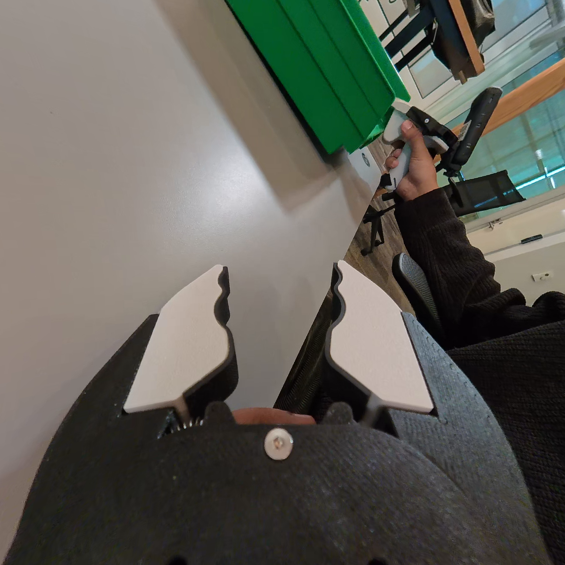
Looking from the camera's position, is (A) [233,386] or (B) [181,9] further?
(B) [181,9]

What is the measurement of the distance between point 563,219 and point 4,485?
4.00m

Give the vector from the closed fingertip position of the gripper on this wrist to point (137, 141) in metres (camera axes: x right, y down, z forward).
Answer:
(-0.095, -0.083, 0.013)

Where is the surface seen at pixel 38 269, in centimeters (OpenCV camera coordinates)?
(-10.7, -0.6, 10.4)

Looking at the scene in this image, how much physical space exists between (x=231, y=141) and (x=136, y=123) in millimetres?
86

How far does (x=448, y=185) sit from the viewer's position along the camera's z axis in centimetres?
189.4

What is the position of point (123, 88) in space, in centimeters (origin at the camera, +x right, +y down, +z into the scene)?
(-10.9, -13.3, 16.2)

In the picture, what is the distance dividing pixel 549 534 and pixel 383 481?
0.23 meters

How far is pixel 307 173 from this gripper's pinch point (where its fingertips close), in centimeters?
22.5

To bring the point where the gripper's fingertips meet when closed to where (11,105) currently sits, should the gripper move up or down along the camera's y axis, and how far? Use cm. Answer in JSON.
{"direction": "up", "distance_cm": 7.6}

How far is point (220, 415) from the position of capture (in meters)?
0.06

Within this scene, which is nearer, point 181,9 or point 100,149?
point 100,149

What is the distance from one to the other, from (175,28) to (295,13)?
0.484 ft

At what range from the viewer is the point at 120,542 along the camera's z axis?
38mm

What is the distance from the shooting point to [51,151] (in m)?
0.12

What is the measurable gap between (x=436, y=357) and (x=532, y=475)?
20.9 centimetres

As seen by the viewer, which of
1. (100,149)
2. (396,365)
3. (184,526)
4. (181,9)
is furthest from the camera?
(181,9)

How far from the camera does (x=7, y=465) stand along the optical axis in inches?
3.23

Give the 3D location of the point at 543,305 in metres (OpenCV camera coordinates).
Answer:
(0.370, 0.033, 0.335)

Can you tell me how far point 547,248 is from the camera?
2216 mm

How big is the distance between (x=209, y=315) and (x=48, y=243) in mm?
88

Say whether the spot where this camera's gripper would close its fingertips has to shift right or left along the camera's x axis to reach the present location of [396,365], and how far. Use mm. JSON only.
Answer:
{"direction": "right", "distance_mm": 35}

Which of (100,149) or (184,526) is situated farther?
(100,149)

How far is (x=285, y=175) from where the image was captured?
10.88 inches

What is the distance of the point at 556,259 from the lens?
7.294 feet

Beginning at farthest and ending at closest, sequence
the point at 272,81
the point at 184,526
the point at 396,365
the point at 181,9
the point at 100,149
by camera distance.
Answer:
1. the point at 272,81
2. the point at 181,9
3. the point at 100,149
4. the point at 396,365
5. the point at 184,526

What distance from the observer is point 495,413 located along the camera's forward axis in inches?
8.53
